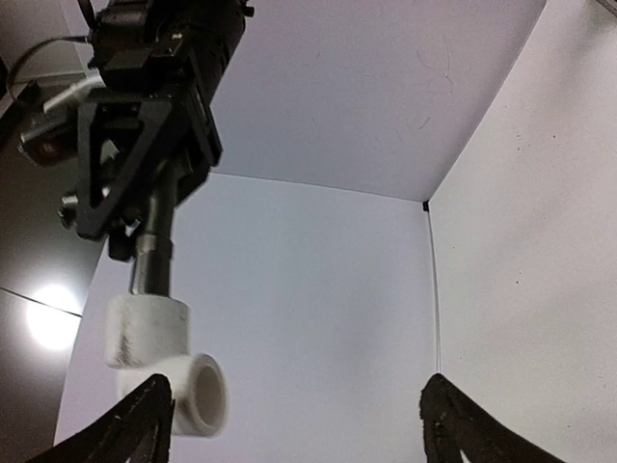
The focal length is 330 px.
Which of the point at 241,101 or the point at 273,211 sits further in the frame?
the point at 273,211

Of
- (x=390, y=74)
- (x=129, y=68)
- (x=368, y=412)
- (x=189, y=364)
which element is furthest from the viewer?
(x=368, y=412)

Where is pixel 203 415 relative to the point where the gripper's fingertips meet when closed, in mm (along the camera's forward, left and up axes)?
(7, 35, -16)

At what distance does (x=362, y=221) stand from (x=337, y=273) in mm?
181

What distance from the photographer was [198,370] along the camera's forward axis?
10.2 cm

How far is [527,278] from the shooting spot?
1.436ft

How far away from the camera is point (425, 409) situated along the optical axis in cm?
8.9

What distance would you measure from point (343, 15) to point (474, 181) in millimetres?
446

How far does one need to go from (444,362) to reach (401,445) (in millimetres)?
225

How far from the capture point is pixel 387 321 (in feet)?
2.578

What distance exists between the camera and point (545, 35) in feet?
1.278

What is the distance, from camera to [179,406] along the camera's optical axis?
0.092 m

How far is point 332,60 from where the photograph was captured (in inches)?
24.11

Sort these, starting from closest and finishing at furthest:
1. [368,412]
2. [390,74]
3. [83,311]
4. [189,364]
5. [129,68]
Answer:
[189,364], [129,68], [390,74], [368,412], [83,311]

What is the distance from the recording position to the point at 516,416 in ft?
1.242

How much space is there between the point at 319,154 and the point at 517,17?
0.591 m

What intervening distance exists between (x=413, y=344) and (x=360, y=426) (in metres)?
0.244

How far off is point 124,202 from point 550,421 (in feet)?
1.758

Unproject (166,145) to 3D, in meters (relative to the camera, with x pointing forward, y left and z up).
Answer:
(0.150, 0.066, 0.040)

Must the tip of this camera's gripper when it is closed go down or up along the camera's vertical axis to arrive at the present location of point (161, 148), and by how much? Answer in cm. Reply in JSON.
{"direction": "up", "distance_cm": 9.0}

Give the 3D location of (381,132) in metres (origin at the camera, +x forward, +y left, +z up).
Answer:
(0.766, -0.198, 0.228)

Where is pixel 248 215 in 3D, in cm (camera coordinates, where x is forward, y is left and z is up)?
(91.0, 14.6, 2.9)

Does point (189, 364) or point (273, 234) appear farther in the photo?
point (273, 234)

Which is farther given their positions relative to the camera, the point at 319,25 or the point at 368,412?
the point at 368,412

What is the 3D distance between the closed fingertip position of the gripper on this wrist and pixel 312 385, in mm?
683

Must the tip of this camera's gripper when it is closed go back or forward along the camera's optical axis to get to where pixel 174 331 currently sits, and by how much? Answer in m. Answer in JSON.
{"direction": "forward", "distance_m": 0.023}

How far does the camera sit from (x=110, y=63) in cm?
13.9
